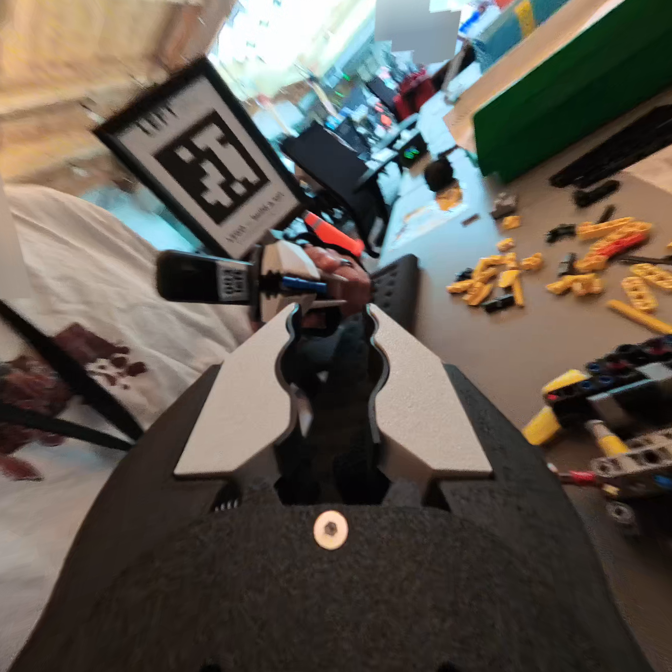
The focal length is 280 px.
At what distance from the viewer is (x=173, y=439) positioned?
70 mm

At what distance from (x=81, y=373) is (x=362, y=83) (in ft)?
20.565

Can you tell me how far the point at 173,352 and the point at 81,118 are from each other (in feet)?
18.754

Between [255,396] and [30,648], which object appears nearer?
[30,648]

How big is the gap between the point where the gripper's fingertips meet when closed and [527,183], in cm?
36.0

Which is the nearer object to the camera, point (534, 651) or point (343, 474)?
point (534, 651)

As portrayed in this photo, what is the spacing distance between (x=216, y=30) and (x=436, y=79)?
350.6 centimetres

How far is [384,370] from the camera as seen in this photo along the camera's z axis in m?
0.093

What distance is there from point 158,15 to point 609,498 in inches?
231.30

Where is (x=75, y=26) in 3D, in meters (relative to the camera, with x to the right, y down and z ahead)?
(-2.768, -3.288, 2.995)

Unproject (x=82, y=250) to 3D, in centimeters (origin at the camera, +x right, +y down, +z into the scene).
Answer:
(-30.0, -10.1, 33.3)

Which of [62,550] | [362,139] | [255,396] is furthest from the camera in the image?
[362,139]

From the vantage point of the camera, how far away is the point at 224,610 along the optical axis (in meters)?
0.041

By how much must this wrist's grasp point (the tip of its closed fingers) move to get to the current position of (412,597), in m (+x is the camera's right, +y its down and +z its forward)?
(0.012, 0.054, -0.110)

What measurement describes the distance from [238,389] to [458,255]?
13.29 inches

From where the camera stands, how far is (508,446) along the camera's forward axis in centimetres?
6.8

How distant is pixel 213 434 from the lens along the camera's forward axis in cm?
7.1

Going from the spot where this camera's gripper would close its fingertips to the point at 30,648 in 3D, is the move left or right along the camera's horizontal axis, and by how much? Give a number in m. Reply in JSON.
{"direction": "left", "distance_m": 0.043}

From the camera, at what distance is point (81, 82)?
3.367 meters

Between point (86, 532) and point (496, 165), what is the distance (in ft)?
1.573

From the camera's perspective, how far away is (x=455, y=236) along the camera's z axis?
37.8 cm

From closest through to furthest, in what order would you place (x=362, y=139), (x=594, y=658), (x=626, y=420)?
(x=594, y=658) → (x=626, y=420) → (x=362, y=139)

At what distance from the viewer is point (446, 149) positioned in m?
0.638

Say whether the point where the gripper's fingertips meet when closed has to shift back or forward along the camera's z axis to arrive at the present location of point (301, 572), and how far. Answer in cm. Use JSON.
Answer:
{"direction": "back", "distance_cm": 10.8}

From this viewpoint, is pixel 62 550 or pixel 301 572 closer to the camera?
pixel 301 572

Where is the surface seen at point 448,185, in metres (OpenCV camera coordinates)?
(0.205, -0.274, 0.513)

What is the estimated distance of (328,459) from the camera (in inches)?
9.00
